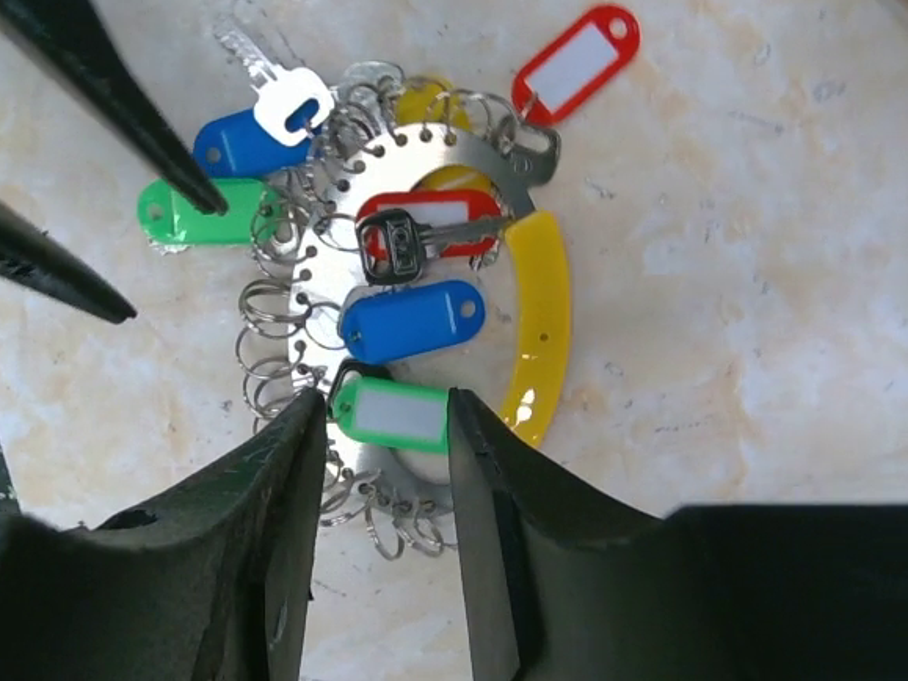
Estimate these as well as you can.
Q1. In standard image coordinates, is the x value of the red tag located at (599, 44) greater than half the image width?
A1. Yes

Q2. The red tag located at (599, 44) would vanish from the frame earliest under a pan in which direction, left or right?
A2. Left

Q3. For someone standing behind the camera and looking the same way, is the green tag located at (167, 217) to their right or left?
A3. Left

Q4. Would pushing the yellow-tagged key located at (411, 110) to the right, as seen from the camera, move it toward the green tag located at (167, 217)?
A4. No

